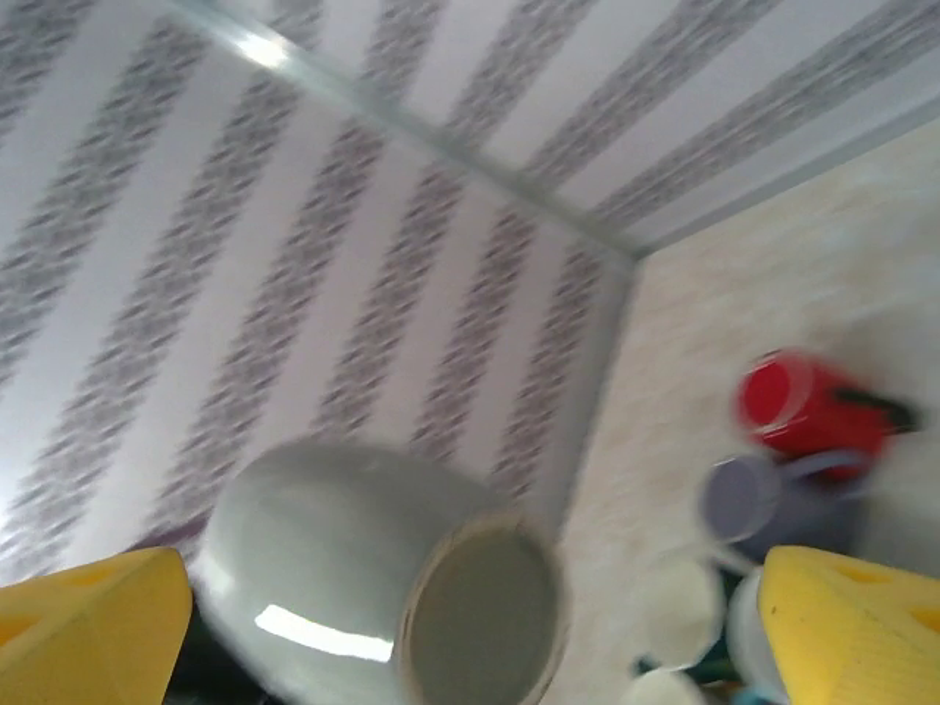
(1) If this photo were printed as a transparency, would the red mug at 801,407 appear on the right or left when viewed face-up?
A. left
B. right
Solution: B
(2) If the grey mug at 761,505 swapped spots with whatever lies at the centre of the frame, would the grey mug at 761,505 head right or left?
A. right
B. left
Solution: B
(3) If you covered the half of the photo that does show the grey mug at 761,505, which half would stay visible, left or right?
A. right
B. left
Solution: B
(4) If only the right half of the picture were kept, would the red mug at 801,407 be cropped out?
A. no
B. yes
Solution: A
